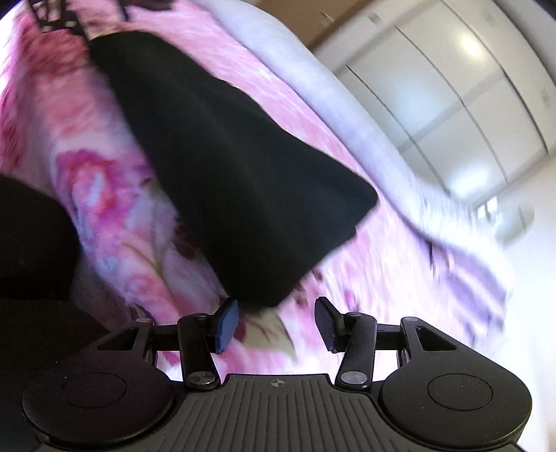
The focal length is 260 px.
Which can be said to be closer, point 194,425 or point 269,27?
point 194,425

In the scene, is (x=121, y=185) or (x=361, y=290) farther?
(x=361, y=290)

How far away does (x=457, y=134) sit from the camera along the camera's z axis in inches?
70.62

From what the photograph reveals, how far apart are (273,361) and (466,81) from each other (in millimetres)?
2632

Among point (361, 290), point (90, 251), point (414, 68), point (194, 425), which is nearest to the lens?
point (194, 425)

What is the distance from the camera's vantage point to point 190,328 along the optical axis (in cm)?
8.2

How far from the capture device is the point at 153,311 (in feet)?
0.46

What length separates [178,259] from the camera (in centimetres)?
17.1

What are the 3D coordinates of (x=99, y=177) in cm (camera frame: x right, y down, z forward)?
(-13.4, -4.7, 15.2)

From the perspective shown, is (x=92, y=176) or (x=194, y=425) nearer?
(x=194, y=425)

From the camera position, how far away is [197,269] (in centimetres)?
17.9

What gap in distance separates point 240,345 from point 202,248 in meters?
0.08

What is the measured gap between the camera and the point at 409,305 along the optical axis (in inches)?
17.68

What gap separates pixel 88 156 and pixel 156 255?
0.327 feet

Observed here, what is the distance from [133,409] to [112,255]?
12.6 cm

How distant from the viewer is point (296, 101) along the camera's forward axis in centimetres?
67.4

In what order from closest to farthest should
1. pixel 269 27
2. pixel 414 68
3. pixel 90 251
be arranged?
pixel 90 251 < pixel 269 27 < pixel 414 68

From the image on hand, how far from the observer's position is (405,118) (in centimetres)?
197.3

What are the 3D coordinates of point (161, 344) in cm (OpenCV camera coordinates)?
(-4.2, 3.7, 7.9)

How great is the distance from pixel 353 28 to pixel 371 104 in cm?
81.3

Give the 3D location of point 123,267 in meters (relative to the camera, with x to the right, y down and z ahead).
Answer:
(-0.100, 0.017, 0.140)

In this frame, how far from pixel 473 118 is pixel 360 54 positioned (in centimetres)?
121.0

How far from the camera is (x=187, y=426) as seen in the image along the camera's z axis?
0.04 metres
